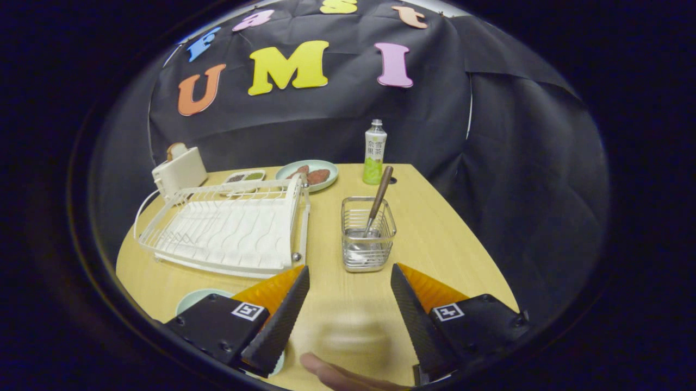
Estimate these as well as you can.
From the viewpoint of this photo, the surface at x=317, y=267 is 275 mm away.
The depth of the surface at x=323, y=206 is 433 mm.
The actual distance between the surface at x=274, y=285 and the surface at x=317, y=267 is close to 182 mm.
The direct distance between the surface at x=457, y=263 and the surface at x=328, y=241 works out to 261 mm.
